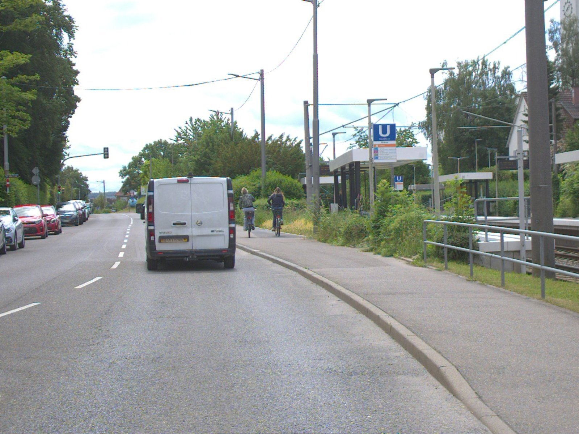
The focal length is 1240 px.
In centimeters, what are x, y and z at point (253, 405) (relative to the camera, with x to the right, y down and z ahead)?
(-26, 135, 898)

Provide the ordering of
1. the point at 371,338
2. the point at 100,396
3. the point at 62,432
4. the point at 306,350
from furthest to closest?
the point at 371,338
the point at 306,350
the point at 100,396
the point at 62,432

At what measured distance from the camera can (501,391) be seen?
9236mm

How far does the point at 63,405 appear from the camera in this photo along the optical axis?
899 cm

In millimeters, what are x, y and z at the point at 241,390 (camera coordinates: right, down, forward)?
(-373, 1346, 9671)

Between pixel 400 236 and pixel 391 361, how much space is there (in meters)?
19.3

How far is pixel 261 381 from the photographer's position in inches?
401

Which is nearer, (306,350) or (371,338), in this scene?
(306,350)

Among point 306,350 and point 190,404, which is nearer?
point 190,404

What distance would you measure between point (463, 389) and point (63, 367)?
3704 millimetres

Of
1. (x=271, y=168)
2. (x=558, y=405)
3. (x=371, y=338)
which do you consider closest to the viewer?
(x=558, y=405)

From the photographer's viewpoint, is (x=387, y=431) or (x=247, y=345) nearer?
(x=387, y=431)

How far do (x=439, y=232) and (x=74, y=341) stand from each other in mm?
16695

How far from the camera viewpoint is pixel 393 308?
1490 cm

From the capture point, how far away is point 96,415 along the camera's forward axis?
8.60m

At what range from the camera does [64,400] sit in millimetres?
9109

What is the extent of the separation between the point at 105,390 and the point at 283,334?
13.3 ft

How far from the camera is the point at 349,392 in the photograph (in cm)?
963

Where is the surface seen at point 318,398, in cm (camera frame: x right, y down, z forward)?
(22, 136, 934)

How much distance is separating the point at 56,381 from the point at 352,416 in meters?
2.84

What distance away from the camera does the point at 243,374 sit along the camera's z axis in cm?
1051

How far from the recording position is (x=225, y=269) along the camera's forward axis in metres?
25.7

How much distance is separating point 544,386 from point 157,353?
3956mm
